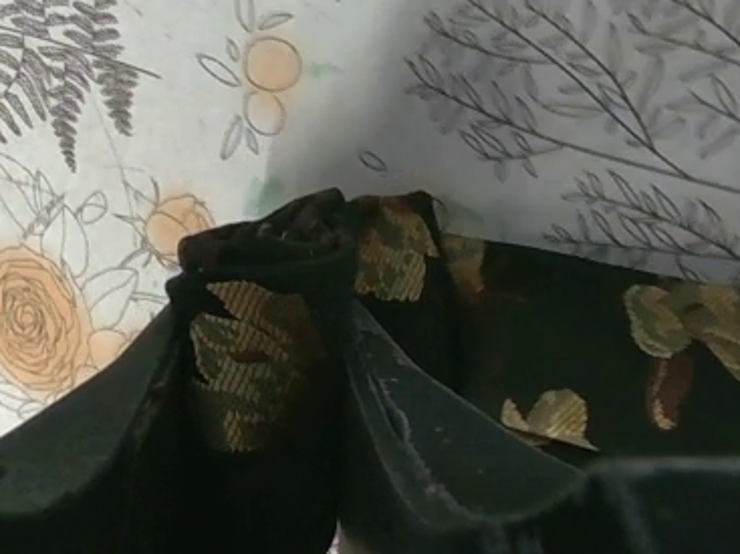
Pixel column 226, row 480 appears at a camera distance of 11.5 centimeters.
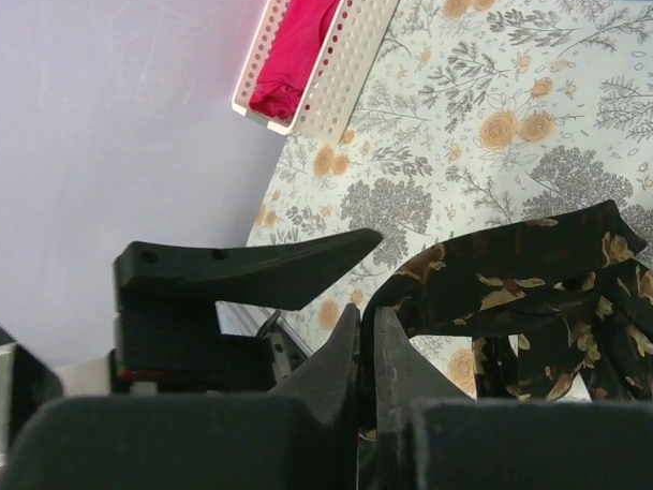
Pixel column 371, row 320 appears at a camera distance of 12.6 centimeters.
